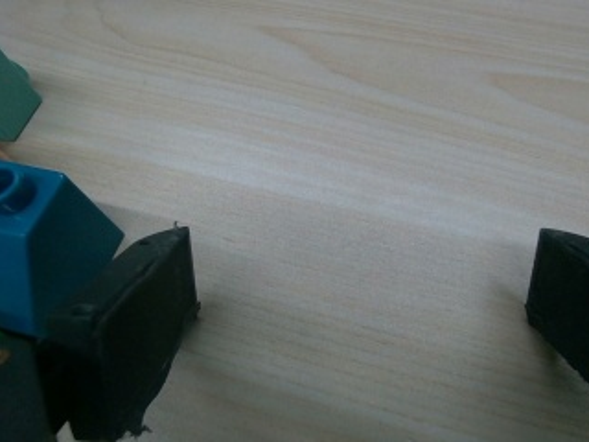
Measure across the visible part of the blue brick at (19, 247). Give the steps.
Real size ≈ 3.5 cm
Endpoints: (3, 328), (35, 169)
Size in pixels = √((35 - 3)² + (328 - 169)²) = 162 px
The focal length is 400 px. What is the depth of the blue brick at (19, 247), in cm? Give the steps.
Depth = focal length · real size / size in pixels = 400 · 3.5 / 162 = 8.6 cm
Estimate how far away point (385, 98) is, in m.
0.14
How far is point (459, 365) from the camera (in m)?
0.10
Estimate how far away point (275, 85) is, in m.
0.14
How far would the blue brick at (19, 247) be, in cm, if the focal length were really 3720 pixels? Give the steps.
Depth = focal length · real size / size in pixels = 3720 · 3.5 / 162 = 80.4 cm
